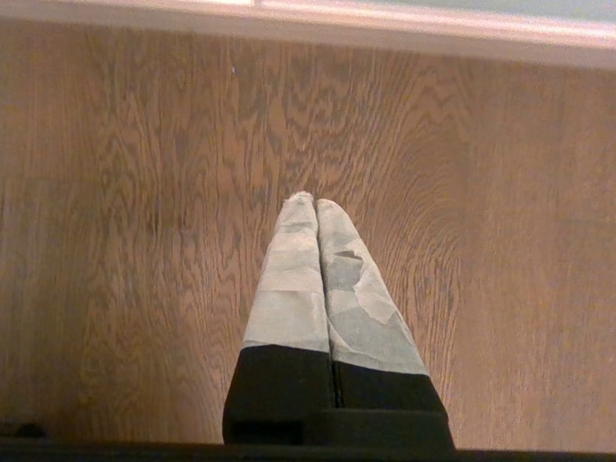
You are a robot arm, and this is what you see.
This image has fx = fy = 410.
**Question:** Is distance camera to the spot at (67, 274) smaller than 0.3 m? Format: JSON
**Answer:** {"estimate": false}

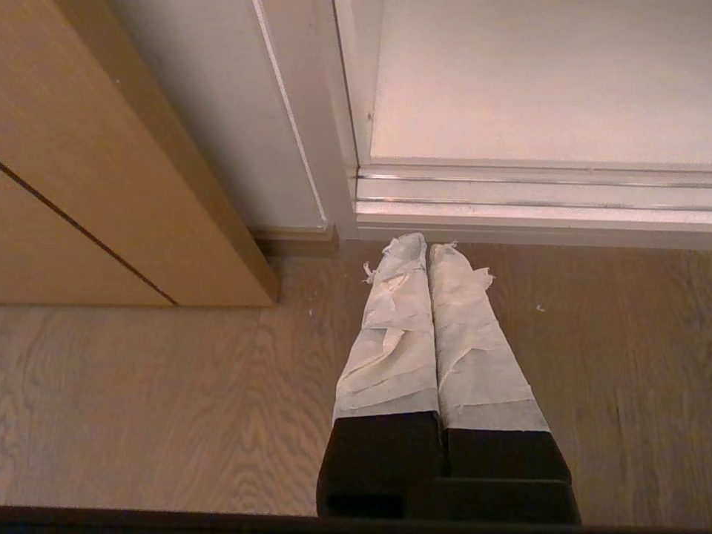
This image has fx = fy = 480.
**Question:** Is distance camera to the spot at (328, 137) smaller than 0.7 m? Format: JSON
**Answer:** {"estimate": true}

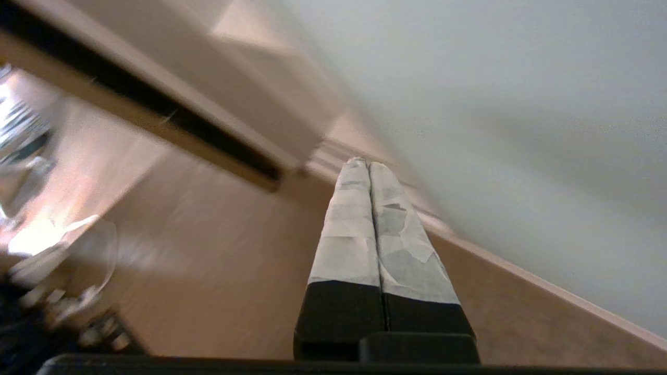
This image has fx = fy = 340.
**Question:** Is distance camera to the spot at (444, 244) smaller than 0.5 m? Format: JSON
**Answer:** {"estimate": false}

